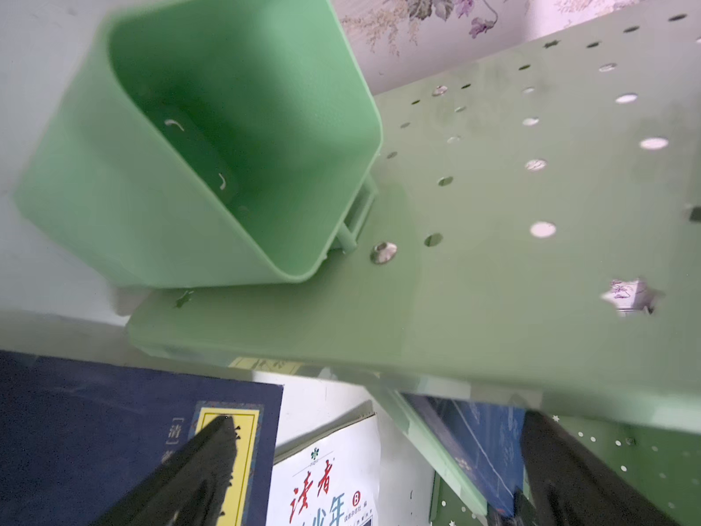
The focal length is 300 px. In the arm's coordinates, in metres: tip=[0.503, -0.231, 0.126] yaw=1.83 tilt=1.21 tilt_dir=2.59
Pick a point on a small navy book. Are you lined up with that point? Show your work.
Small navy book: pixel (72, 427)
Spot straight below the gripper: (196, 403)
Gap right in the image ≈ -0.041 m
Gap up in the image ≈ 0.000 m
Image right, in the arm's axes = (cos(yaw), sin(yaw)) = (cos(1.83), sin(1.83)) = (-0.256, 0.967)
Image up, in the arm's axes = (-sin(yaw), cos(yaw)) = (-0.967, -0.256)
Move = gap right * image right + gap up * image up = -0.041 * (-0.256, 0.967) + 0.000 * (-0.967, -0.256) = (0.010, -0.040) m
Target = tip + move = (0.503, -0.231) + (0.010, -0.040) = (0.513, -0.271) m
Distance to move = sqrt(0.010^2 + (-0.040)^2) = 0.041 m
Lined up (within 0.02 m)? 0.041 >= 0.02, so no
